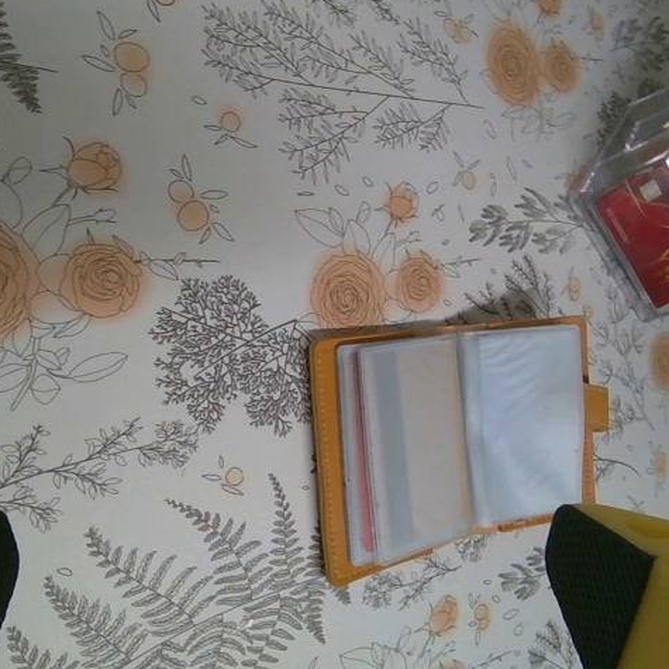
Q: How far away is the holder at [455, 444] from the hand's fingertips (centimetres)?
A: I estimate 18.4cm.
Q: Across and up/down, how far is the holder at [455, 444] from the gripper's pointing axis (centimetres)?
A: Shift 8.5cm right and 8.7cm down.
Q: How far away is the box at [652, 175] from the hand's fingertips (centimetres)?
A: I estimate 32.1cm.
